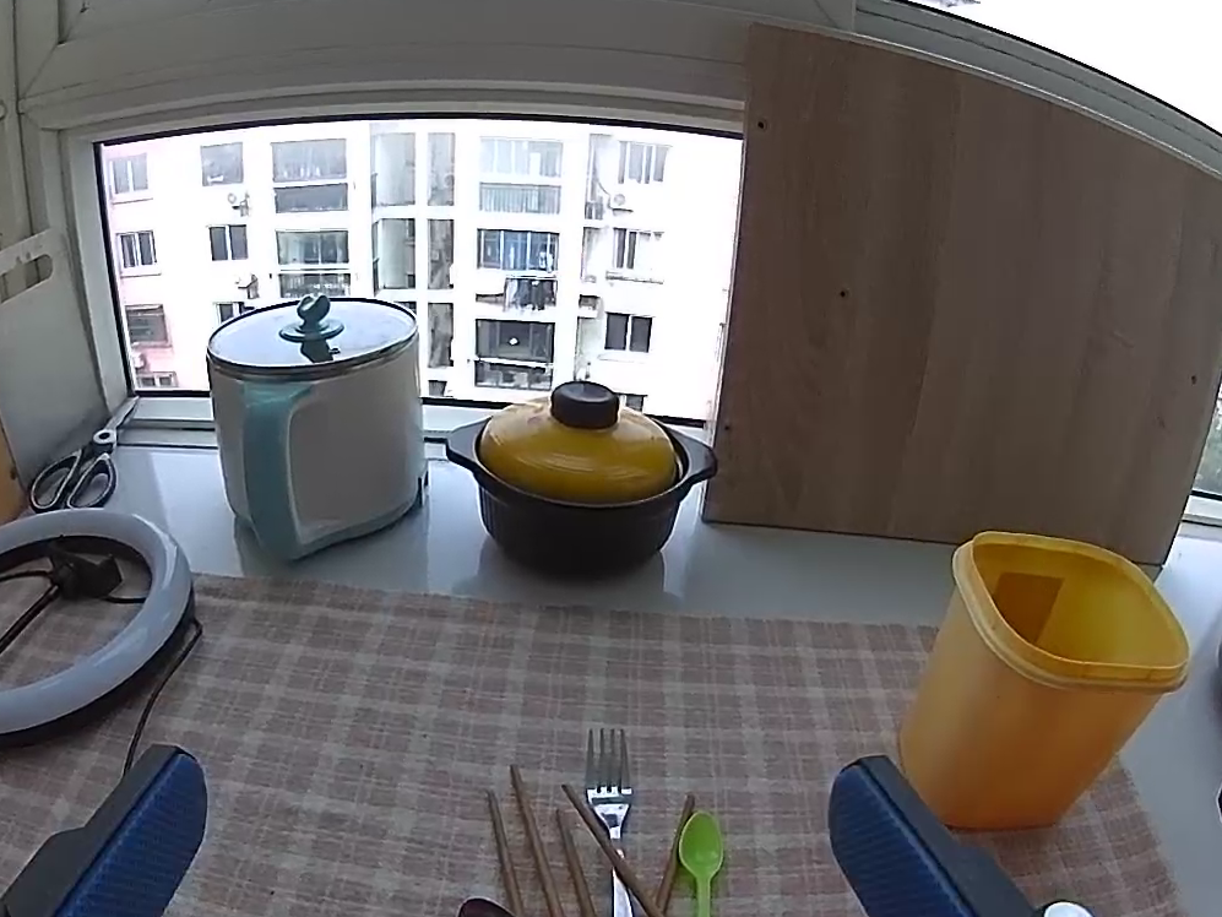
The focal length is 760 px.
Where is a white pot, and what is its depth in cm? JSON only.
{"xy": [319, 423], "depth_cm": 51.0}
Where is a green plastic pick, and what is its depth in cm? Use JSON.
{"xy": [700, 850], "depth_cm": 35.7}
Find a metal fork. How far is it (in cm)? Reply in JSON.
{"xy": [612, 795], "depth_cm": 39.6}
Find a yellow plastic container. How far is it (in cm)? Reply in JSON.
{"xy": [1041, 673], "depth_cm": 28.2}
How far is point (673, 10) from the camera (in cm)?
46.3
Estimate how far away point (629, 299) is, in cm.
68.0
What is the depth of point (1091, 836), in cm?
34.4
